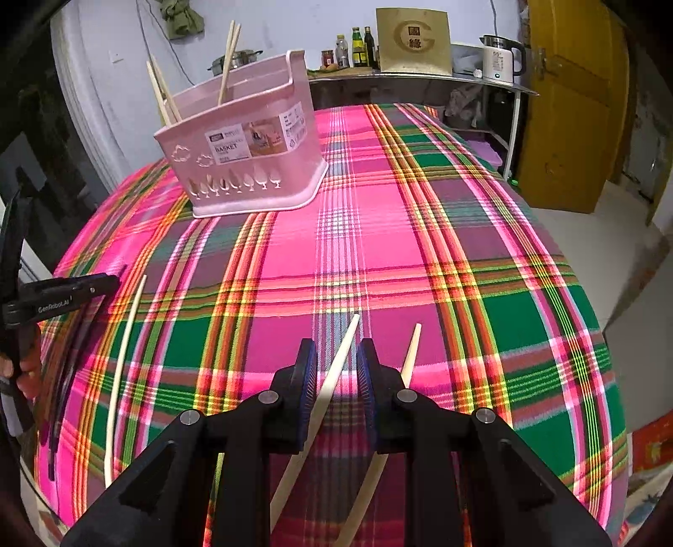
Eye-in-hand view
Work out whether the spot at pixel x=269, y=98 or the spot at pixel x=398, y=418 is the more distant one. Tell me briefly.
I think the spot at pixel x=269, y=98.
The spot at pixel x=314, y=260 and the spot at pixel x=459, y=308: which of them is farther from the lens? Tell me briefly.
The spot at pixel x=314, y=260, by depth.
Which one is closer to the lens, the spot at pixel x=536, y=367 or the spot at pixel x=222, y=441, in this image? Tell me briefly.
The spot at pixel x=222, y=441 sits closer.
